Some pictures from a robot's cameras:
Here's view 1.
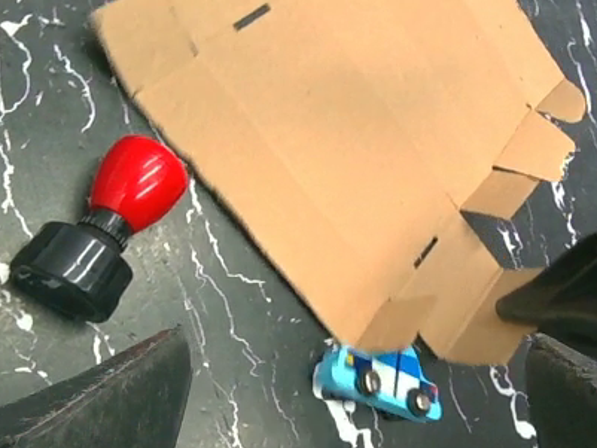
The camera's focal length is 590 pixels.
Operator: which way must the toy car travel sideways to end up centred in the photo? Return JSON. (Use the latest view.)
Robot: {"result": "left"}
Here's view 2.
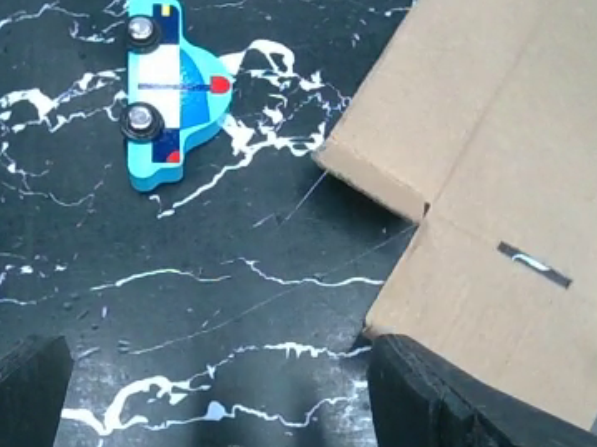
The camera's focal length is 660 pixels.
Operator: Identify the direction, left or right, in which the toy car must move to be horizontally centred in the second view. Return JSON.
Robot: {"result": "right"}
